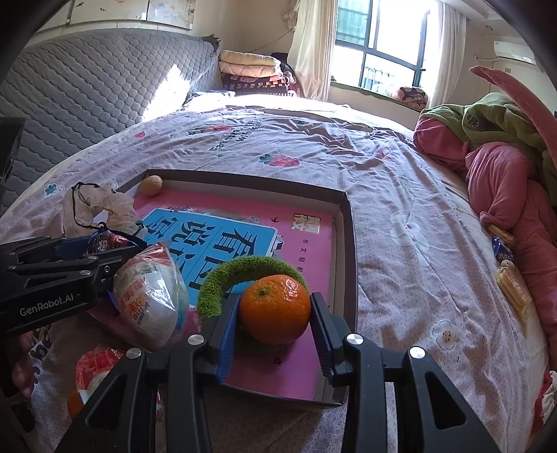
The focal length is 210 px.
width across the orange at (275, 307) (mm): 35
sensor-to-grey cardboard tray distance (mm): 250
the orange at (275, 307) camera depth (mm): 97
